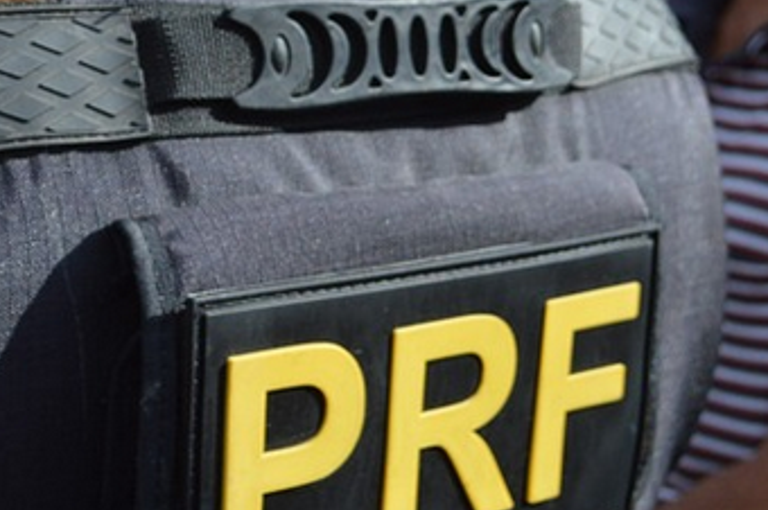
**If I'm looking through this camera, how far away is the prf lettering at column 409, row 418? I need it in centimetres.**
about 120.0 centimetres

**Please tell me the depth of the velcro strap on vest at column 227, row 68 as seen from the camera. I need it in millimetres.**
about 1179 millimetres

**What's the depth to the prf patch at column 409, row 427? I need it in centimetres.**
about 120.1 centimetres

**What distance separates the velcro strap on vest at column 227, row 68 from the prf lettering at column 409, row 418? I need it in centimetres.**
about 16.6 centimetres

